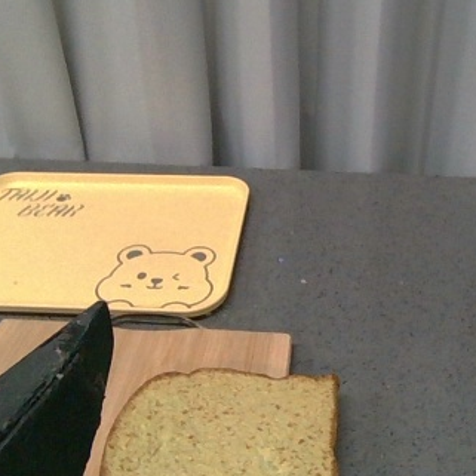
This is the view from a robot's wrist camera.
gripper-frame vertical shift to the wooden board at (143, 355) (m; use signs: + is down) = 0.266
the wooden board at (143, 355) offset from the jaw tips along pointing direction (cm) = 24.7
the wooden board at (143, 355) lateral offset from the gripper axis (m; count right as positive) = -0.124
